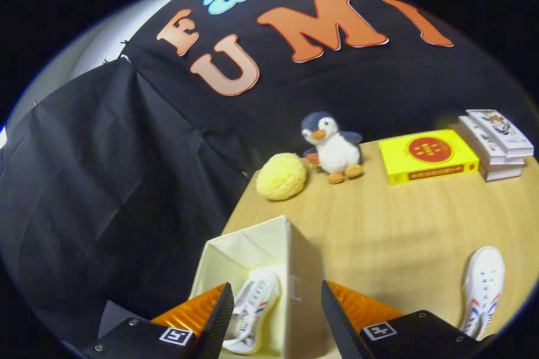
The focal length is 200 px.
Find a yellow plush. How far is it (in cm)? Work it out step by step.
Pixel: (281, 179)
Endpoints: (257, 176), (306, 176)
Span in the image = 306 − 257 = 49 px
Actual span ≈ 14.8 cm
Distance = focal length × actual span / span in the image = 200 × 14.8 / 49 = 60.4 cm
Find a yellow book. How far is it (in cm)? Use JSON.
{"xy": [424, 155], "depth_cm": 37.8}
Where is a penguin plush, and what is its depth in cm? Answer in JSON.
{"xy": [336, 143], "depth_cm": 49.5}
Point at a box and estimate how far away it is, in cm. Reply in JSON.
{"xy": [265, 247], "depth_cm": 37.0}
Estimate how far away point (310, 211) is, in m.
0.530
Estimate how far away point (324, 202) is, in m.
0.524
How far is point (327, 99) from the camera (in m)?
0.616
